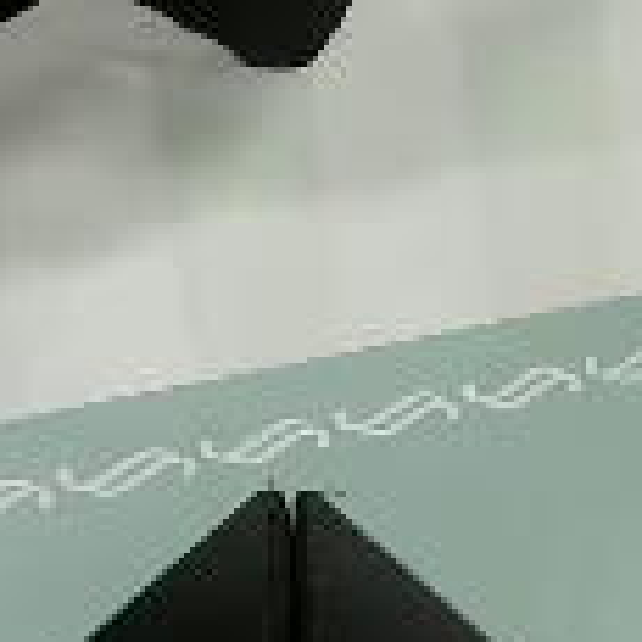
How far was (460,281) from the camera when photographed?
341 mm

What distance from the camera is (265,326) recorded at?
1.076 feet

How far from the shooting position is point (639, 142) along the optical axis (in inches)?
13.73

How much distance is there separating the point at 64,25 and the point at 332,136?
0.068 meters

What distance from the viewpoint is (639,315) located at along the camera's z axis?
0.358m

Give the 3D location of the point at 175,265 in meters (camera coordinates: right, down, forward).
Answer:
(-0.035, -0.013, 0.319)

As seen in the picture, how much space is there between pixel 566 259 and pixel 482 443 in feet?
0.172

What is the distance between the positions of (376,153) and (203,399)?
74 mm

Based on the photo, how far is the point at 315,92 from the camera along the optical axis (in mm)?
323

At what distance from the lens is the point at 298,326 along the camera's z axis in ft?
1.084

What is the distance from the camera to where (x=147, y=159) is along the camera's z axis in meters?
0.314

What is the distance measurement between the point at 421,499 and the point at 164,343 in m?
0.080

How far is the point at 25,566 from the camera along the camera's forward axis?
32.0 cm

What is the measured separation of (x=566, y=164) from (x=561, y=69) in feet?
0.079

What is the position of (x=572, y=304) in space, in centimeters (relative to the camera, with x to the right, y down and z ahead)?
(6.6, -0.4, 35.1)

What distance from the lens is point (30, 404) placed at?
0.315 m

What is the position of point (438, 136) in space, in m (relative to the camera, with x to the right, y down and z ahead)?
(0.029, -0.046, 0.333)

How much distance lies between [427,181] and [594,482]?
0.313 ft
